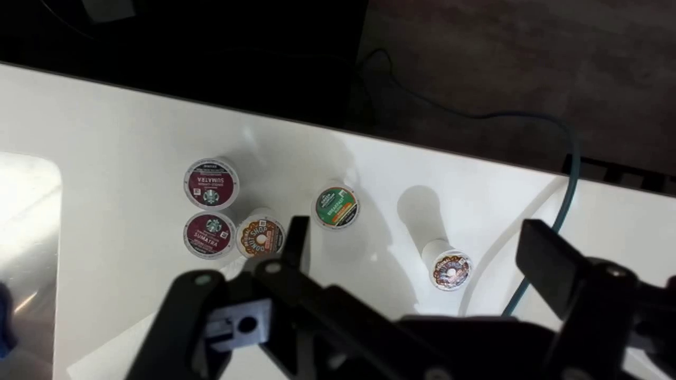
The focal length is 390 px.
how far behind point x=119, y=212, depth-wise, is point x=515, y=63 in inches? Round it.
37 inches

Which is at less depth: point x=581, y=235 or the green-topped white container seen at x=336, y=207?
the green-topped white container seen at x=336, y=207

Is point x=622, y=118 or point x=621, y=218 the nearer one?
point x=621, y=218

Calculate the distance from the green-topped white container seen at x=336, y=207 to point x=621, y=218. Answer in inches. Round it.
15 inches

